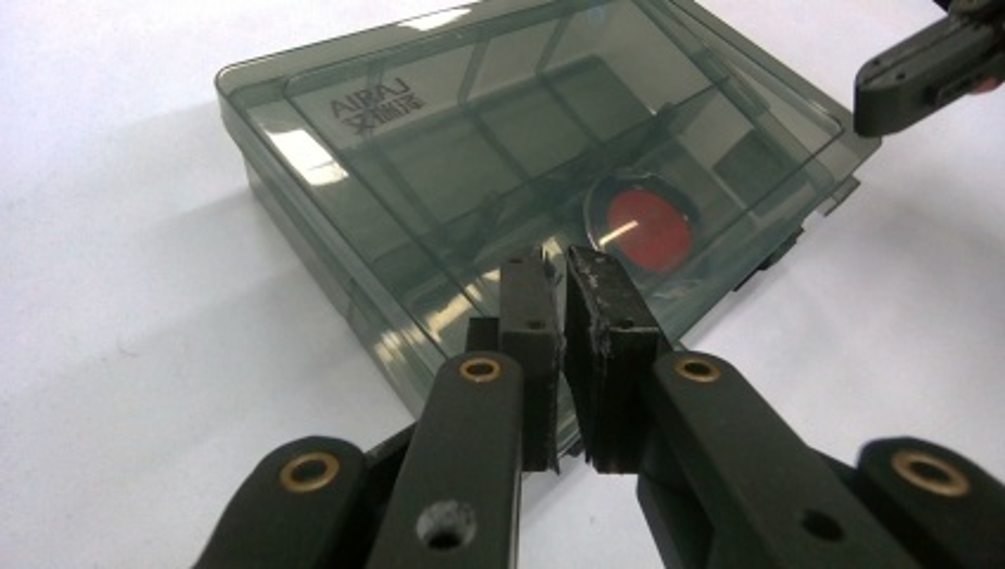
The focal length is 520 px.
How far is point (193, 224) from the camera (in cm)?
16.6
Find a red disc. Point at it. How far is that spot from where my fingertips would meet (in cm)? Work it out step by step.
Where the fingertips would meet: pixel (548, 294), depth ≈ 11.2 cm
Red disc: pixel (648, 224), depth ≈ 22.0 cm
Forward = object depth - fingertip depth = 22.0 - 11.2 = 10.8 cm
Right of the fingertips ≈ 5.2 cm
Down from the fingertips ≈ -2.8 cm
Straight-line distance = √(forward² + right² + down²) = √(10.8² + 5.2² + (-2.8)²) = 12.3 cm
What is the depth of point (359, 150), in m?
0.199
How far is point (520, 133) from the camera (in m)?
0.230
